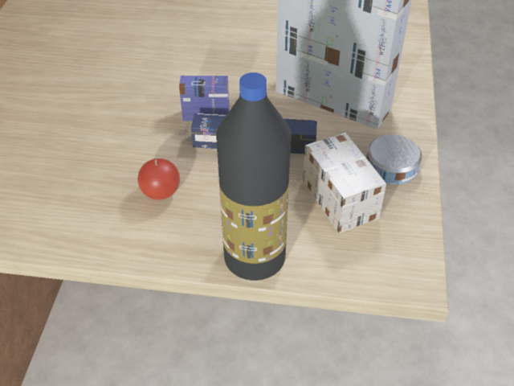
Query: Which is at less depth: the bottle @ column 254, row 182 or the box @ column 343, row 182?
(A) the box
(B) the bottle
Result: B
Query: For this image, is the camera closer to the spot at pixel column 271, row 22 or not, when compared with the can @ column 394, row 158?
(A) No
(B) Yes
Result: A
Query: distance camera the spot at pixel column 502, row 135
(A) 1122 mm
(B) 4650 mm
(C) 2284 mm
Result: C
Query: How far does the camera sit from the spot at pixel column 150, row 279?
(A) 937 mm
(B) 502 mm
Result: A
